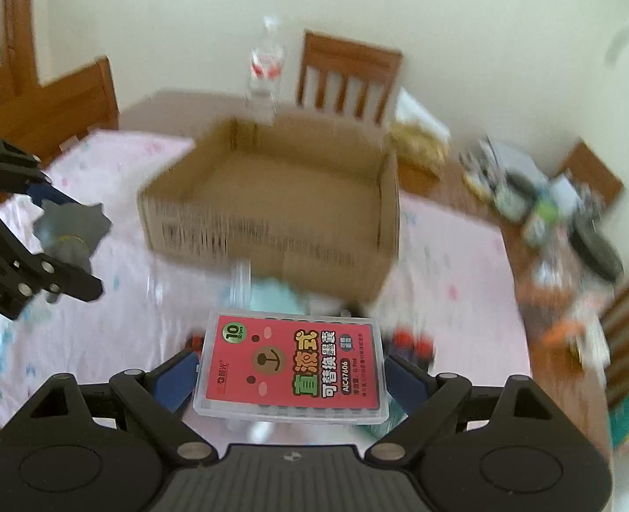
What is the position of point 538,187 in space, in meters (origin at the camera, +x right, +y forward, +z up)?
(0.436, 0.518, 0.139)

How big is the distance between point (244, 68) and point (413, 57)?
707 mm

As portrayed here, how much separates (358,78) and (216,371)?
129.7 cm

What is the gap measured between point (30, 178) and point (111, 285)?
15.6cm

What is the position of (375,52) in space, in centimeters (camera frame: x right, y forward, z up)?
(25.0, 108.8, 79.6)

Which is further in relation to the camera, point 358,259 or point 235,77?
point 235,77

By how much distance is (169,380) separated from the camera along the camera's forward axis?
0.333 ft

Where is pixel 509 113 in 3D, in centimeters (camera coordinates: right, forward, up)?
(86.1, 115.9, 63.4)

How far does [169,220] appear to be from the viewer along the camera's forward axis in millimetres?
287

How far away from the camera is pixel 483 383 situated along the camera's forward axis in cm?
28.7

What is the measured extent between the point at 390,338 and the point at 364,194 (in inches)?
9.67

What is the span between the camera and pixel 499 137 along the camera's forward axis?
124.5 cm

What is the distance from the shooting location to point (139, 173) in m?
0.43

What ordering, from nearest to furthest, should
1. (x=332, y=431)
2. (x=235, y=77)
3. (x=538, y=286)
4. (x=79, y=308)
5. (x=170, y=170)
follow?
(x=332, y=431) → (x=79, y=308) → (x=170, y=170) → (x=538, y=286) → (x=235, y=77)

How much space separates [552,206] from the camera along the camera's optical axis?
0.48 metres

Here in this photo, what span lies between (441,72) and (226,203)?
3.900ft

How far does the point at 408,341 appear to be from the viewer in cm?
27.8

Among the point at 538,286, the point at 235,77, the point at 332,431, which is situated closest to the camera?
the point at 332,431

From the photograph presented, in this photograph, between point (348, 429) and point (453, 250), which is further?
point (453, 250)

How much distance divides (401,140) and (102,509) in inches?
25.15

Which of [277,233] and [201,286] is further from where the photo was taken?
[201,286]

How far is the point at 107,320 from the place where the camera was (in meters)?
0.26

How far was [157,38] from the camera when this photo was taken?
3.757 feet
